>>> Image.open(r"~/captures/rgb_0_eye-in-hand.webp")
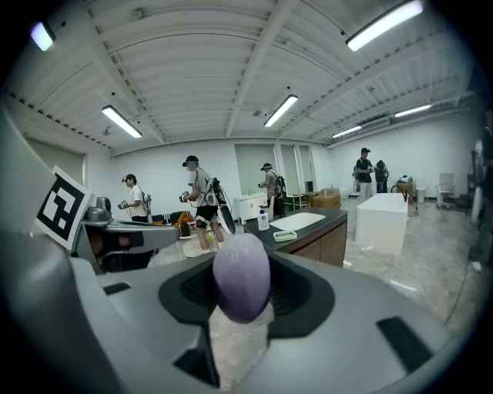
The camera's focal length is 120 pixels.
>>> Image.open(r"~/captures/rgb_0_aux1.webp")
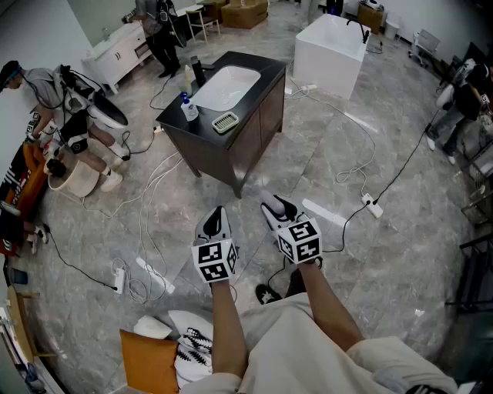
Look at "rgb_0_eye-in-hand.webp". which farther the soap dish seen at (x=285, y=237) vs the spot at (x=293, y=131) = The spot at (x=293, y=131)
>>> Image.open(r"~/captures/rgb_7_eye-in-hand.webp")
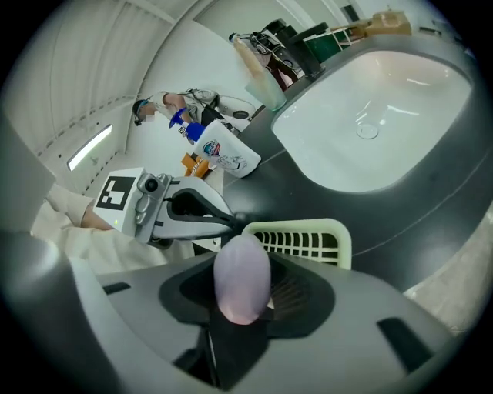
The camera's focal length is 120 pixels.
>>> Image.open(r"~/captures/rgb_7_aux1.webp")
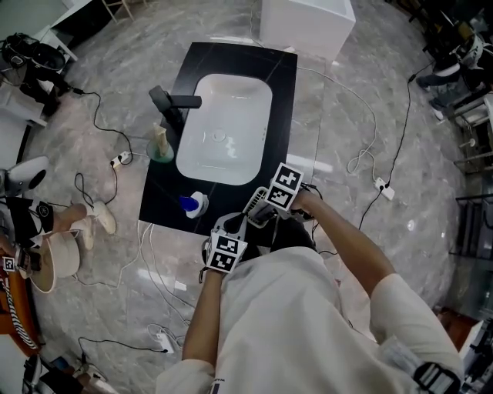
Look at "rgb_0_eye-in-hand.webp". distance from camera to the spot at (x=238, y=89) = 5.4 feet
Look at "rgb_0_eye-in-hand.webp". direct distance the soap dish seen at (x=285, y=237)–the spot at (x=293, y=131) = 14.1 feet
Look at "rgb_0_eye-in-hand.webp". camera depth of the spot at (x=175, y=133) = 8.8 feet
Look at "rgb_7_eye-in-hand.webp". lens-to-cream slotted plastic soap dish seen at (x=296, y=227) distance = 0.3 feet
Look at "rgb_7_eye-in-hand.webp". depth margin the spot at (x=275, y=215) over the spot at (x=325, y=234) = 0.2 feet
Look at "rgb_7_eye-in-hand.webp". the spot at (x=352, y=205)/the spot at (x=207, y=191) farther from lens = The spot at (x=207, y=191)
